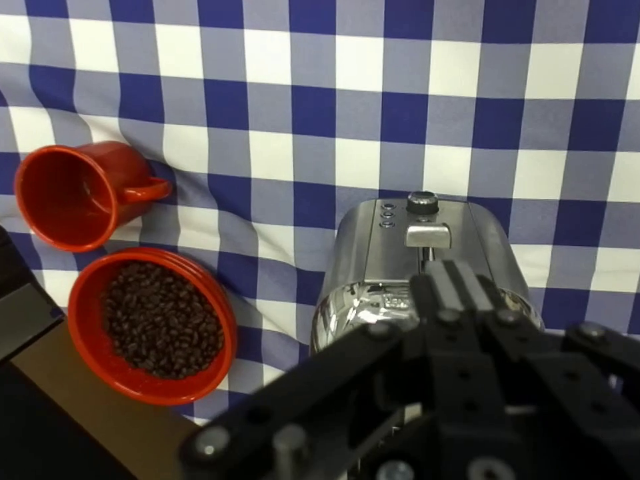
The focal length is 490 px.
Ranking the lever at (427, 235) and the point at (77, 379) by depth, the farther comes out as the point at (77, 379).
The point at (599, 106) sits 390 millimeters from the camera.
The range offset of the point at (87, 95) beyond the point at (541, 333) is 351 millimeters.
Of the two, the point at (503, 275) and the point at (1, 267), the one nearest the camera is the point at (503, 275).
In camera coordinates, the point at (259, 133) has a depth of 454 millimeters.
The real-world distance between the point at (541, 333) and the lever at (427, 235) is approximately 188 millimeters.
